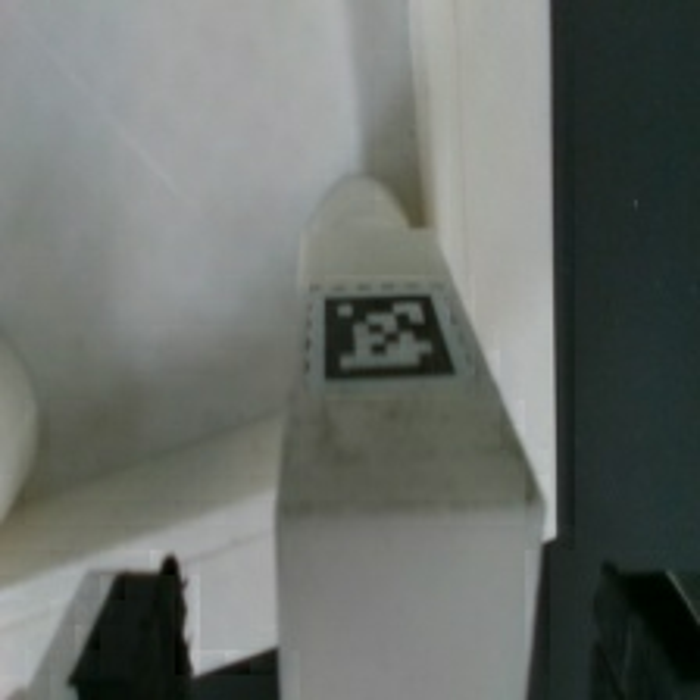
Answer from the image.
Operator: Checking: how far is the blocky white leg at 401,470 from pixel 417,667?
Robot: approx. 0.014 metres
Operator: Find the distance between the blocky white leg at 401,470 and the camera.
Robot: approx. 0.062 metres
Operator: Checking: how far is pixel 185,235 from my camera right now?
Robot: approx. 0.141 metres
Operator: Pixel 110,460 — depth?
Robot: approx. 0.153 metres
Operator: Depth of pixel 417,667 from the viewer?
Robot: approx. 0.063 metres
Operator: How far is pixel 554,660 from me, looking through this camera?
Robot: approx. 0.185 metres
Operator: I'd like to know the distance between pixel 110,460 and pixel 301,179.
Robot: approx. 0.077 metres
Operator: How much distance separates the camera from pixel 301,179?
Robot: approx. 0.139 metres
